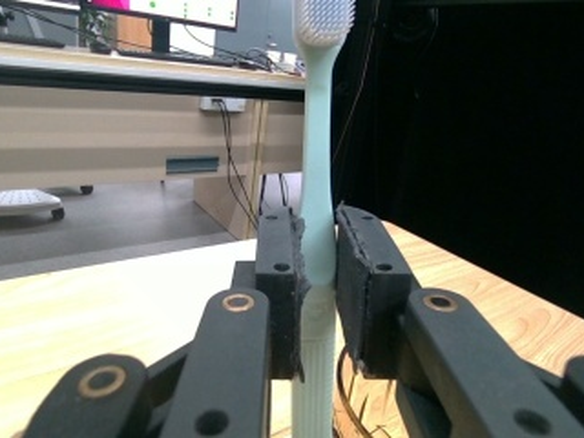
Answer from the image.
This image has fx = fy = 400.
From the camera, the point at 575,201 is more distant than the toothbrush at 318,183 by 90 cm.
Of the point at 515,263 and the point at 17,208, the camera is farther from the point at 17,208.
Looking through the camera, the point at 234,318 is about 7 cm away.
